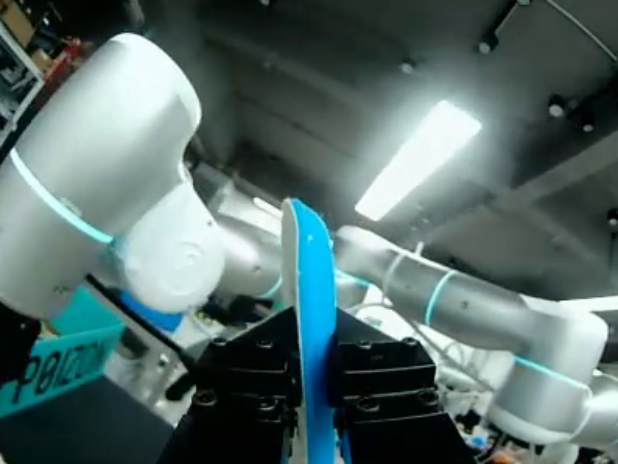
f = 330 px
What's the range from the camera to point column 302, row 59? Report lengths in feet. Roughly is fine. 9 feet.
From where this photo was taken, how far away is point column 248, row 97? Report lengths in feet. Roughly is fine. 12 feet.
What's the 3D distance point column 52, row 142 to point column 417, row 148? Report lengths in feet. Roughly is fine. 8 feet.
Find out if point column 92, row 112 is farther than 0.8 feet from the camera No.
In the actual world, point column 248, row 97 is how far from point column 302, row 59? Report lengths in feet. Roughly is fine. 4 feet.
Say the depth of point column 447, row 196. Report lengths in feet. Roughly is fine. 11 feet.
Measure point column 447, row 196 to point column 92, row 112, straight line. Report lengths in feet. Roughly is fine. 12 feet.
